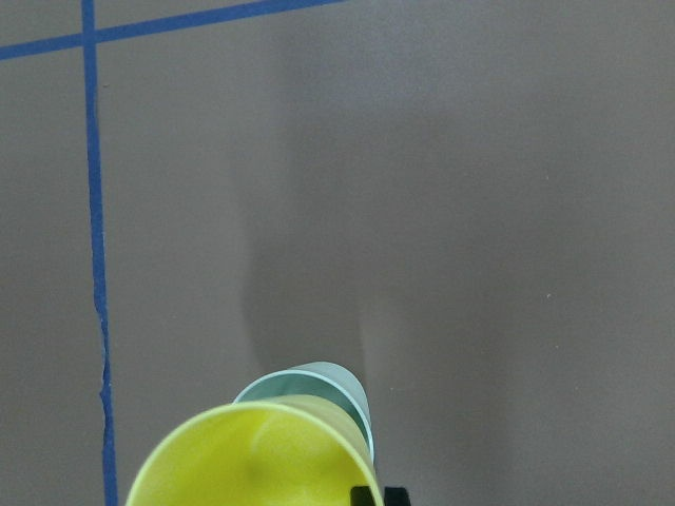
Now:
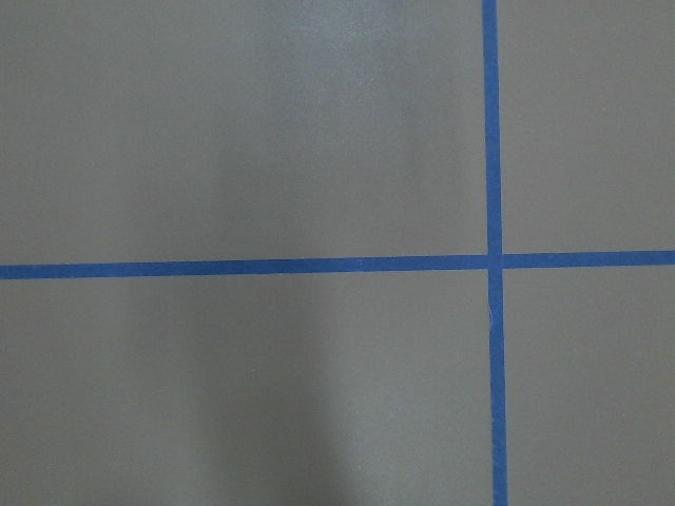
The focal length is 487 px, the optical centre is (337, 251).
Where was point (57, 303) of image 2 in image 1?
[213, 47]
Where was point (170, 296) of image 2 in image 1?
[325, 26]
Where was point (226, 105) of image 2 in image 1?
out of view
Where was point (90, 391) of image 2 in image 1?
[250, 131]
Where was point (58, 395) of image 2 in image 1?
[219, 139]
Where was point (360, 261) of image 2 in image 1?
out of view
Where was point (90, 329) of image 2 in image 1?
[247, 69]
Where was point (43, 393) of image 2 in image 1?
[205, 138]
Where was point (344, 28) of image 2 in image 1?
out of view
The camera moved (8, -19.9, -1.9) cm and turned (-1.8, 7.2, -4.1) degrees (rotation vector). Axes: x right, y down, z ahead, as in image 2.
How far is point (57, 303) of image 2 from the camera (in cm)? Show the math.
In image 1: (213, 47)
Lens distortion: small
With the camera's turn undone = (213, 47) rotated by (1.8, -7.2, 4.1) degrees = (160, 9)
Disparity in y = 9 - 303 = -294 px
Pixels from centre = 9 - 251 = -242 px
Depth = (focal length × move down - pixels from centre × move ahead) / disparity = (487 × (-19.9) - (-242) × (-1.9)) / (-294) = (-9691.3 - 459.8) / (-294) = -10151.1 / (-294) = 34.5 cm
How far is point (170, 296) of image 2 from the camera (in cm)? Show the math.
In image 1: (325, 26)
Lens distortion: small
With the camera's turn undone = (325, 26) rotated by (1.8, -7.2, 4.1) degrees = (280, 2)
Disparity in y = 2 - 296 = -294 px
Pixels from centre = 2 - 251 = -249 px
Depth = (focal length × move down - pixels from centre × move ahead) / disparity = (487 × (-19.9) - (-249) × (-1.9)) / (-294) = (-9691.3 - 473.1) / (-294) = -10164.4 / (-294) = 34.6 cm
